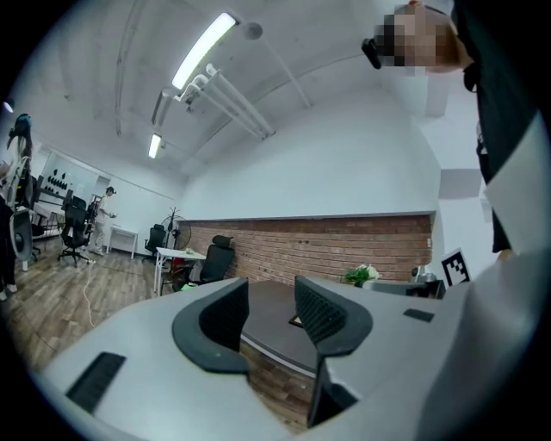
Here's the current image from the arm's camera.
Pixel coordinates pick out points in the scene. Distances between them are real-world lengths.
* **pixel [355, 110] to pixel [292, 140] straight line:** 87 centimetres
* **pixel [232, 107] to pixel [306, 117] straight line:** 104 centimetres
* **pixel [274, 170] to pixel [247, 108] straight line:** 97 centimetres
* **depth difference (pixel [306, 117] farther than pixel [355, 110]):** 42 centimetres
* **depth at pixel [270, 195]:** 151 centimetres
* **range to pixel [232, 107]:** 141 centimetres
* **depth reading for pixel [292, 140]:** 155 centimetres
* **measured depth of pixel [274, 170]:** 159 centimetres
